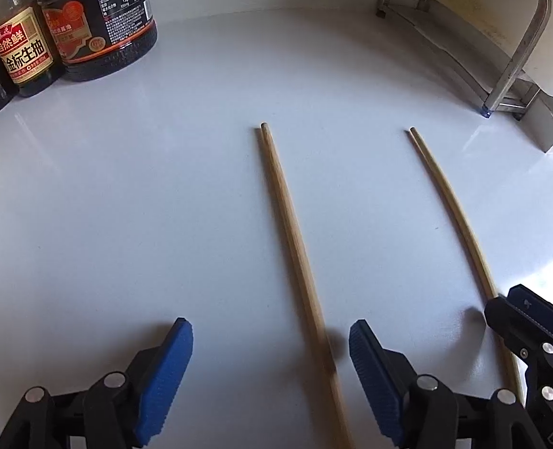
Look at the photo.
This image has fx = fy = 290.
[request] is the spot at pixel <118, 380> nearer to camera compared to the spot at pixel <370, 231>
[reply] Yes.
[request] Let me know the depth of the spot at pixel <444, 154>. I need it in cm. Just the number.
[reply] 18.3
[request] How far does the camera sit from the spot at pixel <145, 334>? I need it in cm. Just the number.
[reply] 11.6
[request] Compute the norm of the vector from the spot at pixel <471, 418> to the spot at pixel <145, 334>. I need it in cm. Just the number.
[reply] 13.1
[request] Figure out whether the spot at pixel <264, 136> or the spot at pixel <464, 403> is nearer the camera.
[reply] spot at pixel <464, 403>
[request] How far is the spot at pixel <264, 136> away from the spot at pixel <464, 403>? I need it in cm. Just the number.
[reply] 16.5
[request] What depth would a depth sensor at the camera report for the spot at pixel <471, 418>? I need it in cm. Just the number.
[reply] 5.6
